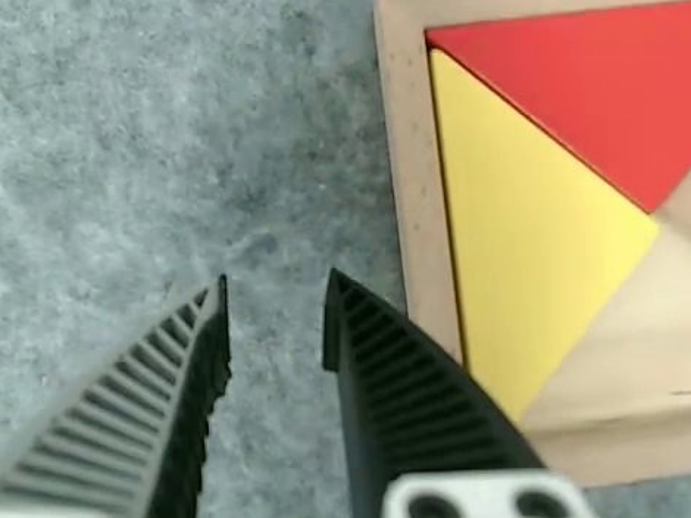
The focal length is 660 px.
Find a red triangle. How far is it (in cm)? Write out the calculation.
Location: (634, 87)
Endpoints: (599, 11), (617, 188)
Span in the image = √((617 − 599)² + (188 − 11)²) = 178 px
Physical span ≈ 4.2 cm
Distance from the camera = focal length × physical span / span in the image = 660 × 4.2 / 178 = 15.6 cm
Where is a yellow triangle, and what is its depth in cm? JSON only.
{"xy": [546, 237], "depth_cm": 15.6}
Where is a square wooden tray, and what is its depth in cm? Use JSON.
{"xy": [663, 393], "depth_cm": 16.4}
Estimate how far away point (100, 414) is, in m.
0.091
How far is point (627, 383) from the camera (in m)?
0.163
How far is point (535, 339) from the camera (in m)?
0.155
